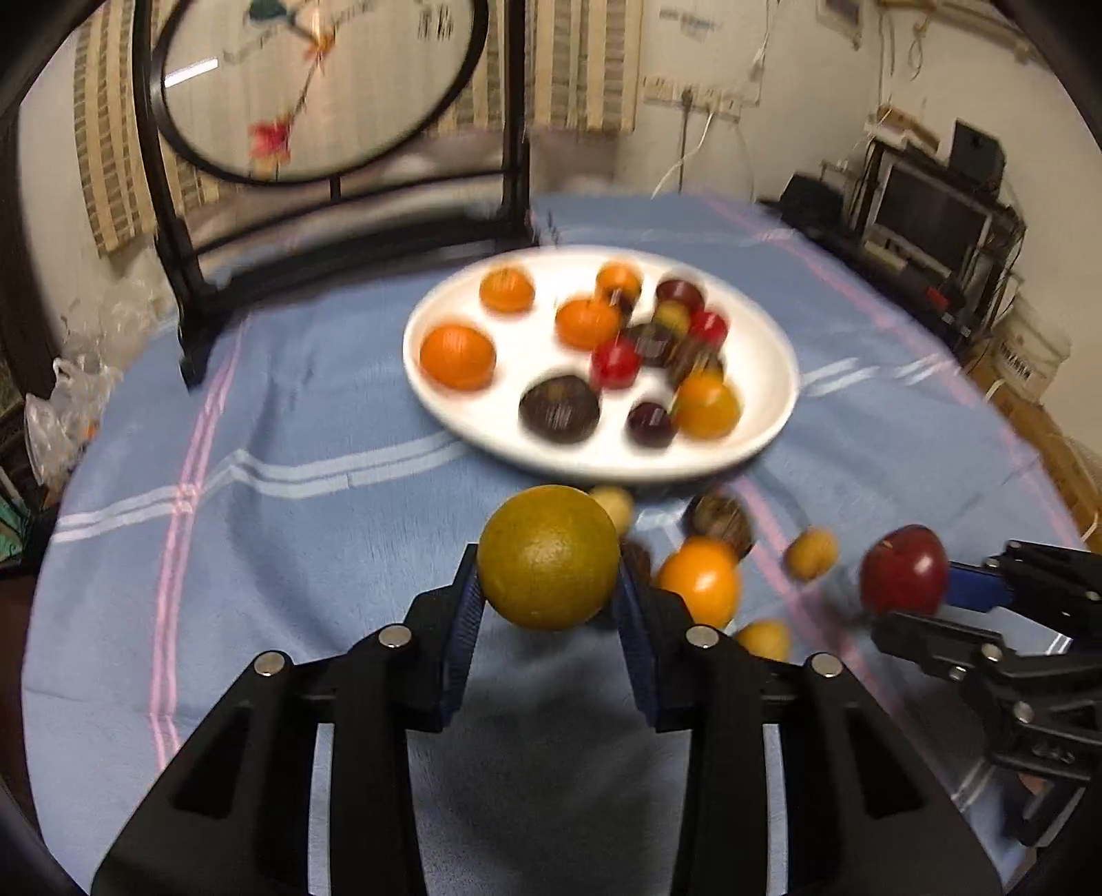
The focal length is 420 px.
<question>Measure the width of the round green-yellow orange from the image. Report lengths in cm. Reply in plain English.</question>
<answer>The width across the round green-yellow orange works out to 3.6cm.</answer>
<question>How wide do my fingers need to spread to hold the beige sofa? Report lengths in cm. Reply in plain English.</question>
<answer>I can't tell, because I don't see any beige sofa.</answer>
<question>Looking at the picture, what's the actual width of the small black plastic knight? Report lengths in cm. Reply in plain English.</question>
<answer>I can't see the small black plastic knight here.</answer>
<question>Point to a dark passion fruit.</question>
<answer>(720, 517)</answer>
